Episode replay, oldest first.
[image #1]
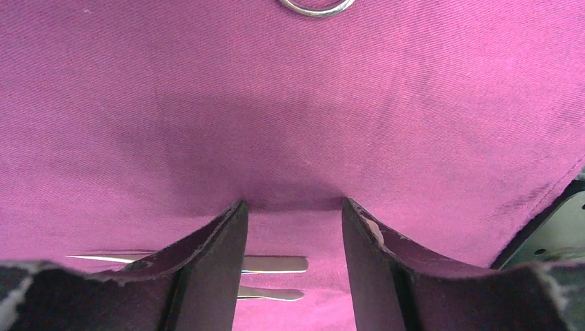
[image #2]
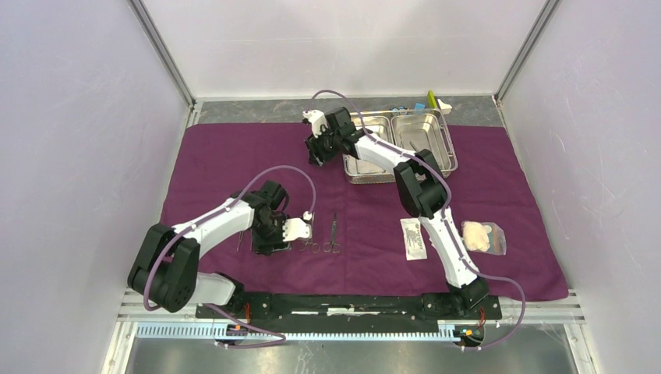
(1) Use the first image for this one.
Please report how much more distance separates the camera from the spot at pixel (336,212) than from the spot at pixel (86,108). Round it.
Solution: Approximately 4 cm.
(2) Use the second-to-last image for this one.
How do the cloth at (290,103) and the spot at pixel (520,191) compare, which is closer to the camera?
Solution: The cloth at (290,103).
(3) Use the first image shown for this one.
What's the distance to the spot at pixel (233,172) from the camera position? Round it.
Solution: Approximately 13 cm.
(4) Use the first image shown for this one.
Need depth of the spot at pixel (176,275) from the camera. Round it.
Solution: Approximately 6 cm.
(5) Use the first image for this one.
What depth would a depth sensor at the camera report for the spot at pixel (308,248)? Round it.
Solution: Approximately 17 cm.
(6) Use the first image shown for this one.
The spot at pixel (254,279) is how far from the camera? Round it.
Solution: Approximately 19 cm.
